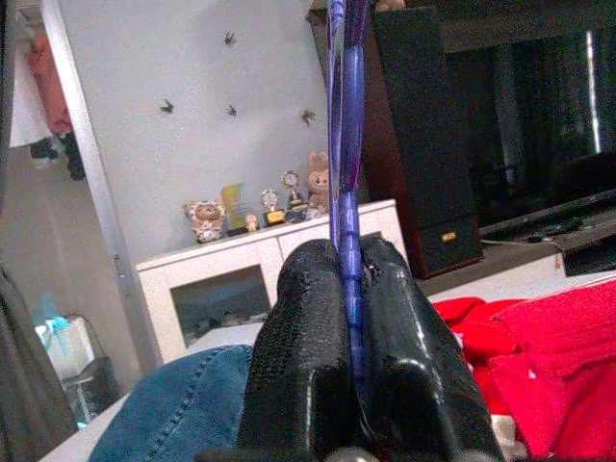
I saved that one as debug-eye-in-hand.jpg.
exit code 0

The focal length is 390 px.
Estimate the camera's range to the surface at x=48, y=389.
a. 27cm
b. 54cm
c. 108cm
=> c. 108cm
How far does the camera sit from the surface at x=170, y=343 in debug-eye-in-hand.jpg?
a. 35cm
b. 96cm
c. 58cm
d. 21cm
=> b. 96cm
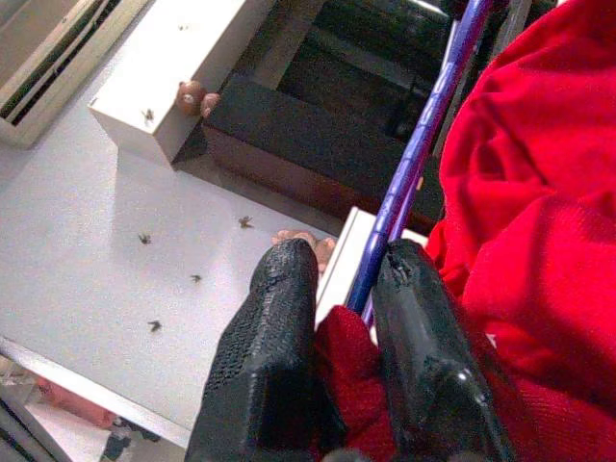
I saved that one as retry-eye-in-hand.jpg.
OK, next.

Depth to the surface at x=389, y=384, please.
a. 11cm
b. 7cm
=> b. 7cm
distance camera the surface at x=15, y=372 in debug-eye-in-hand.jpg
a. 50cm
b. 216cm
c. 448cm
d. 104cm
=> d. 104cm
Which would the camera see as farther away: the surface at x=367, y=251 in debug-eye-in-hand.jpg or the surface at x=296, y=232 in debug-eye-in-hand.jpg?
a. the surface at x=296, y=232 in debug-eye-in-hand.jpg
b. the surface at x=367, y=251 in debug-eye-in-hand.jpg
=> a. the surface at x=296, y=232 in debug-eye-in-hand.jpg
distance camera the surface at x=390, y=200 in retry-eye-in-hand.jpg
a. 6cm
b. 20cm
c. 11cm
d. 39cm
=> c. 11cm
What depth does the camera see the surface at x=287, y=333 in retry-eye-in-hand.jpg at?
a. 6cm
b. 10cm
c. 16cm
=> a. 6cm
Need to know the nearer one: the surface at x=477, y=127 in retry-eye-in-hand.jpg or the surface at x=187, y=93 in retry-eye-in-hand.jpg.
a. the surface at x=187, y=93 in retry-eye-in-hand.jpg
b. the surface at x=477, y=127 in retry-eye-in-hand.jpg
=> b. the surface at x=477, y=127 in retry-eye-in-hand.jpg
